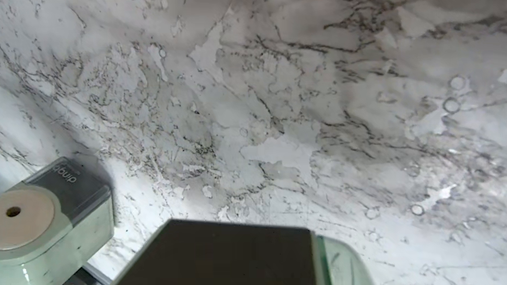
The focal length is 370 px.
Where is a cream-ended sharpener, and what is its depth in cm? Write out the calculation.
Position in the image: (38, 231)
Edges: (16, 184), (72, 273)
Apparent size = sqrt((72 - 16)**2 + (273 - 184)**2) = 105 px
Actual size ~ 7.3 cm
Depth = focal length * actual size / apparent size = 370 * 7.3 / 105 = 25.7 cm
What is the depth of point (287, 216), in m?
0.201
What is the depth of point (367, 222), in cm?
17.5
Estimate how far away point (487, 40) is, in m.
0.117
